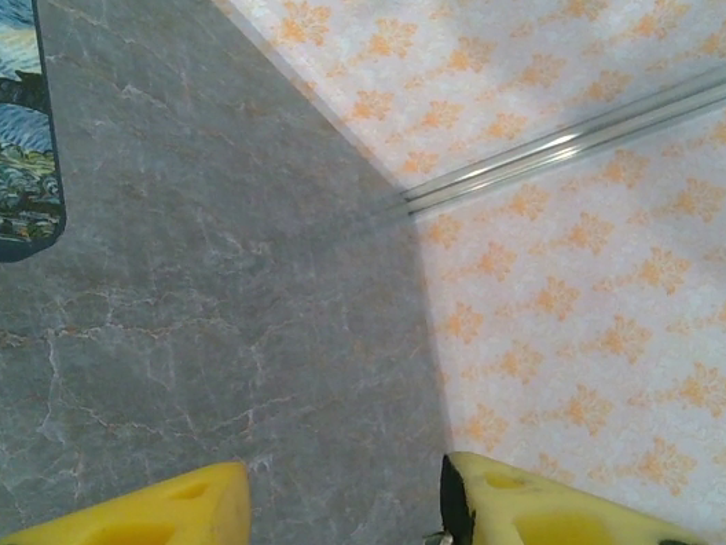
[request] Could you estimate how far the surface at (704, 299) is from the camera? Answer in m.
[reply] about 0.616 metres
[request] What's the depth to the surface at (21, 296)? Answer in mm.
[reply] about 228 millimetres
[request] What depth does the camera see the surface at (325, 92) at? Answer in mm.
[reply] about 611 millimetres
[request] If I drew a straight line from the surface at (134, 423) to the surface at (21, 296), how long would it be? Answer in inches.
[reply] about 3.1 inches
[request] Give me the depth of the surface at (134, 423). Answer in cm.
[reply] about 26.0 centimetres
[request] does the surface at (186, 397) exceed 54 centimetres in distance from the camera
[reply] no
